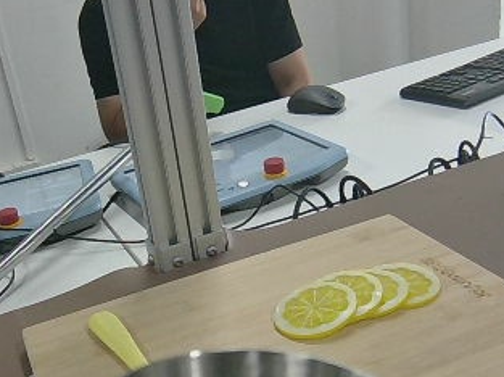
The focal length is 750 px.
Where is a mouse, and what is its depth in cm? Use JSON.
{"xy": [316, 99], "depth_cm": 131.5}
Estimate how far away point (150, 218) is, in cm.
62.4
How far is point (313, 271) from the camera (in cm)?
58.2
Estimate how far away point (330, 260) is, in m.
0.594
